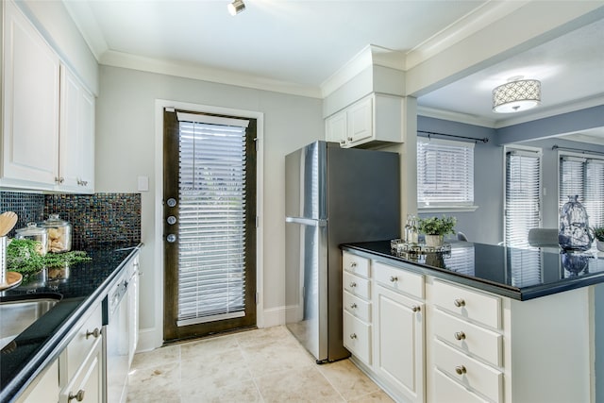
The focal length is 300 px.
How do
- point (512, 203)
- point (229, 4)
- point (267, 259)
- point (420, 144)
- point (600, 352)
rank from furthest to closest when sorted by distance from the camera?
point (512, 203) > point (420, 144) > point (267, 259) > point (229, 4) > point (600, 352)

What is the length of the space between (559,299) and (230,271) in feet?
7.67

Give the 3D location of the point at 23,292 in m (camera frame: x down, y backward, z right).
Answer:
(0.35, -1.13, -1.06)

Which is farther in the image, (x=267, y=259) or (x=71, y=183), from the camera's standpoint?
(x=267, y=259)

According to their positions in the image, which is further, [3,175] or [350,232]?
[350,232]

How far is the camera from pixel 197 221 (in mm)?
2650

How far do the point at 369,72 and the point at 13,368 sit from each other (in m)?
2.62

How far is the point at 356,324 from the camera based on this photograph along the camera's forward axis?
212 cm

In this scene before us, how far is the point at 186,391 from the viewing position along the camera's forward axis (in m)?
1.93

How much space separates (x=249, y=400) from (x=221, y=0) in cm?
248

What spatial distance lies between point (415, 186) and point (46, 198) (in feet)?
9.60

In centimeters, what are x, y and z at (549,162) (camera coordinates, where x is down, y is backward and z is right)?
(-64, -486, 407)

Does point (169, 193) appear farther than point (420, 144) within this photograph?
No

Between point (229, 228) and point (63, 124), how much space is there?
4.78ft

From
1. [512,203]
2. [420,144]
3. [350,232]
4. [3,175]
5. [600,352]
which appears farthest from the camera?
[512,203]

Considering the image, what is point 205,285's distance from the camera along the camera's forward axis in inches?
105

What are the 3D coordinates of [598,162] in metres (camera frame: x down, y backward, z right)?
(-0.71, -5.45, 5.47)

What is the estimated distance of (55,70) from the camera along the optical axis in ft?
5.25

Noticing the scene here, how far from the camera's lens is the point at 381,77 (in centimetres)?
247

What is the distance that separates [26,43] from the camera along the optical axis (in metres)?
1.31

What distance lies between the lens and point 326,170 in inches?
87.4

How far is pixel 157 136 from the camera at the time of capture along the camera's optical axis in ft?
8.31

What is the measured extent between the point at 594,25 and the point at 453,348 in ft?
7.91
